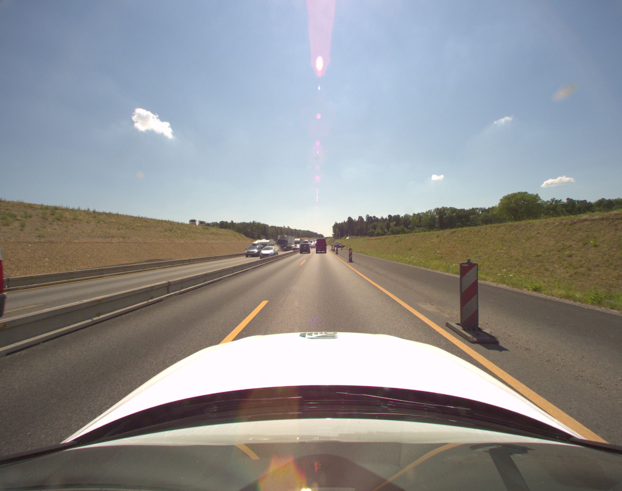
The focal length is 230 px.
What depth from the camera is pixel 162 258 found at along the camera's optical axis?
50.0m

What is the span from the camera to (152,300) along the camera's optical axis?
20.8 feet

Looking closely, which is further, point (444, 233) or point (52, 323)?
point (444, 233)

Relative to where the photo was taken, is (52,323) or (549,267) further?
(549,267)

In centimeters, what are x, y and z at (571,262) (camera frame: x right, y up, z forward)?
(1107, -78, 1006)

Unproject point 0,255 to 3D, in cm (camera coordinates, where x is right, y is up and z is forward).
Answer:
(-539, -19, 398)

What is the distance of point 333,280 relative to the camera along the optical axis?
9.98 m

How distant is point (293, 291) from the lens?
309 inches

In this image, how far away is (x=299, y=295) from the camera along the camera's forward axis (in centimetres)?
721

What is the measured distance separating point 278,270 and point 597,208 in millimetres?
16612

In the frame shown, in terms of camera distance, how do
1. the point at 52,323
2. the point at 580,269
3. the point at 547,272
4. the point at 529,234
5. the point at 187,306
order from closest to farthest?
the point at 52,323
the point at 187,306
the point at 580,269
the point at 547,272
the point at 529,234

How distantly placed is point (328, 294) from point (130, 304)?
5119 millimetres

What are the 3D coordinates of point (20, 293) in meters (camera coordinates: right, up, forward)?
(-5.50, -0.91, 4.34)

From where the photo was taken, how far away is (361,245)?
64.3m

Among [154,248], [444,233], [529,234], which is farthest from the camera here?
[154,248]

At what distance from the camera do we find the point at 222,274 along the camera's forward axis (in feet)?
36.0

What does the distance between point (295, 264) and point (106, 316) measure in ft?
46.1

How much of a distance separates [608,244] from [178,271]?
21599mm

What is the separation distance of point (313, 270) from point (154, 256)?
47875mm

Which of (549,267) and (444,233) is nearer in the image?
(549,267)

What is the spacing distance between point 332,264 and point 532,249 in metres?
12.1

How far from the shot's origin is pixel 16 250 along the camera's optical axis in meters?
4.18

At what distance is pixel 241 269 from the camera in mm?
13623
